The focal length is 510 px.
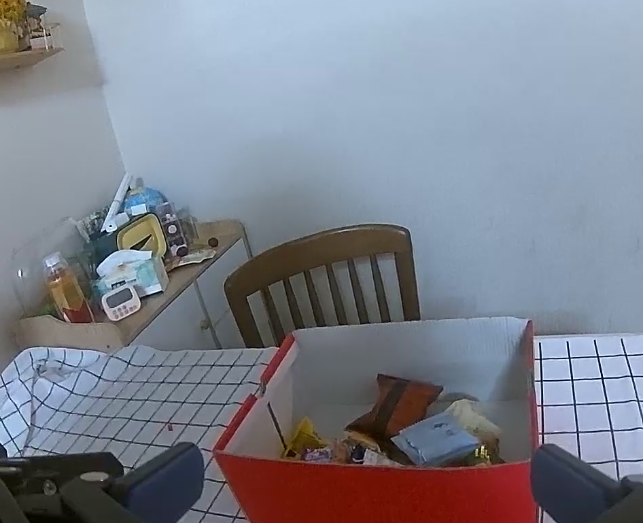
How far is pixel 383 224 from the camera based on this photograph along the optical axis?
1200mm

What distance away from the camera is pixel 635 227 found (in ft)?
3.707

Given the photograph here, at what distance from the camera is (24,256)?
0.985m

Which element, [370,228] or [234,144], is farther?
[234,144]

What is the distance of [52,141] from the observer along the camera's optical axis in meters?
1.190

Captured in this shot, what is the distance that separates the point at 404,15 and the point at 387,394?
937 mm

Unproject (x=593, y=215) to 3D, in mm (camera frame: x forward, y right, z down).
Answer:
(1157, 683, -134)

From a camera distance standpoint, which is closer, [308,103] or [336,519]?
[336,519]

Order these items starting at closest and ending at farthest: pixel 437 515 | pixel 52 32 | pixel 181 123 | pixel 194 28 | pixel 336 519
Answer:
pixel 437 515 < pixel 336 519 < pixel 52 32 < pixel 194 28 < pixel 181 123

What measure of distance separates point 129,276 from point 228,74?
589 millimetres

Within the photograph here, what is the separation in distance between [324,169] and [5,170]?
815mm

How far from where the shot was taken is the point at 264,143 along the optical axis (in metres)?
1.334

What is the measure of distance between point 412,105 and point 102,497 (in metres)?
1.216

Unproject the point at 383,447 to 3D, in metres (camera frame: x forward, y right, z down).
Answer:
(0.499, 0.062, 0.192)

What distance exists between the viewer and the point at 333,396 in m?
0.612

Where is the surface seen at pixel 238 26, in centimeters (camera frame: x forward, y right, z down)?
(121.5, -22.4, -61.8)

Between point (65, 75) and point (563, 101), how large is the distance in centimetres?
130.2

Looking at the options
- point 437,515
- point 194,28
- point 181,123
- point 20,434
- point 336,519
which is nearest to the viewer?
point 437,515

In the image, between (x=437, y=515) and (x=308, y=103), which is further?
(x=308, y=103)

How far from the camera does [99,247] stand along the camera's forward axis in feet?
3.842

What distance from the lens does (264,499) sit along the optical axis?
1.393ft

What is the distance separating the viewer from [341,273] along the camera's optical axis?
1.255 m

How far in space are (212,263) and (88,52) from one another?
0.774m
